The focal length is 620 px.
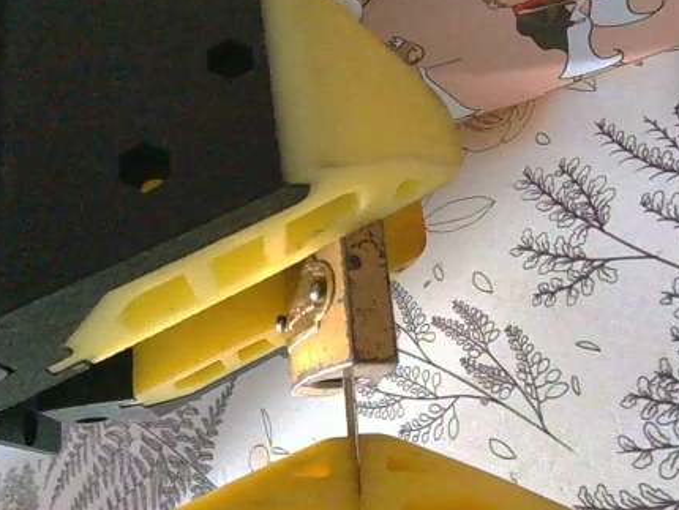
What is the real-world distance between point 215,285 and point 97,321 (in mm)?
16

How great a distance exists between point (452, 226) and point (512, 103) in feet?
0.111

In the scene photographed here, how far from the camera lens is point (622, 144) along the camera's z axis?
5.09 inches

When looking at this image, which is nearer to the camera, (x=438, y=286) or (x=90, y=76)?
(x=90, y=76)

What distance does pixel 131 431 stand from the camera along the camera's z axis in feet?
0.740

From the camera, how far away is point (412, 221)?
118mm

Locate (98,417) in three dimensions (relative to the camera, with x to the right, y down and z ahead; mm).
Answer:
(-45, 30, 117)

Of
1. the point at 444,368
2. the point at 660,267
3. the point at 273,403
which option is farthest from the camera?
the point at 273,403

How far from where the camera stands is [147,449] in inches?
8.45

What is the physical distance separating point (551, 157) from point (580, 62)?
2.2cm

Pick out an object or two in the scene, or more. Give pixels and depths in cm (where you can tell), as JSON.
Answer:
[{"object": "padlock", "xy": [346, 311], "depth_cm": 9.1}, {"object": "key", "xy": [351, 419]}]

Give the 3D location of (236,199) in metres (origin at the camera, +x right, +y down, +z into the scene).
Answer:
(-0.011, -0.006, 0.069)

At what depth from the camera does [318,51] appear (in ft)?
0.256

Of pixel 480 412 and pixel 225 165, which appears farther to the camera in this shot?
pixel 480 412

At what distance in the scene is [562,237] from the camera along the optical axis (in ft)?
0.433

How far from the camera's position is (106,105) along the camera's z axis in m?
0.071

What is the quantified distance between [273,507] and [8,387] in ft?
0.119

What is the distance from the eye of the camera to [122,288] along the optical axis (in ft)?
0.228
